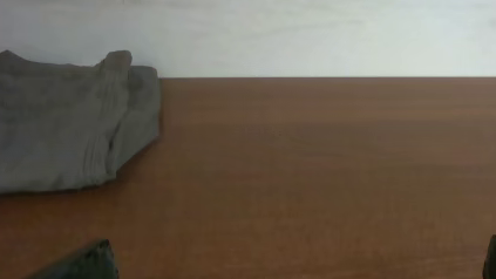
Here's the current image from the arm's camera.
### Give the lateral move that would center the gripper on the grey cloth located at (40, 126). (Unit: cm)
Probably 29.0 cm left.

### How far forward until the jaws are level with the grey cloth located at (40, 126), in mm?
301 mm in the pointing direction.

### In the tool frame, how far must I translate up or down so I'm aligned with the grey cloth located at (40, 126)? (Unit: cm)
You'd move 11.4 cm down.

